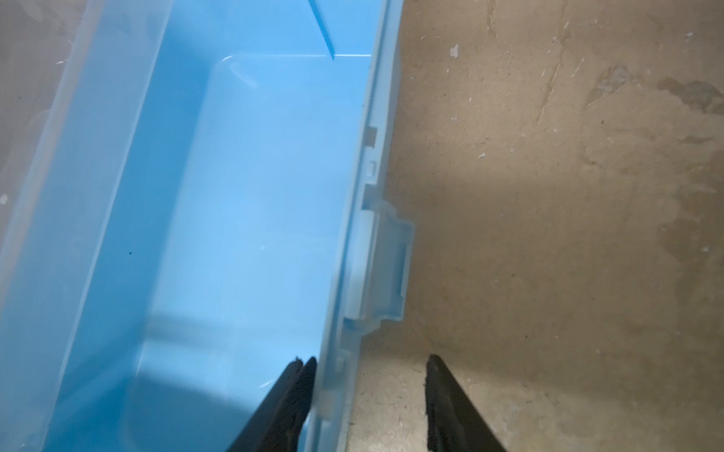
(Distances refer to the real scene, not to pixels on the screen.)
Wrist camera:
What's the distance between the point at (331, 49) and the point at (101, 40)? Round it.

about 12 cm

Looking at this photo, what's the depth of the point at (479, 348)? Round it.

about 14 cm

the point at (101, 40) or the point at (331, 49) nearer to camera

the point at (101, 40)

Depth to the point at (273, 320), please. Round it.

about 16 cm

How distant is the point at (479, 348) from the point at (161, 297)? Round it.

about 19 cm

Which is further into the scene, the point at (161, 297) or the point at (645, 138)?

the point at (161, 297)

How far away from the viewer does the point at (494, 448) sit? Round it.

about 6 cm

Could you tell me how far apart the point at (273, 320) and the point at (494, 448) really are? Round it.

about 13 cm

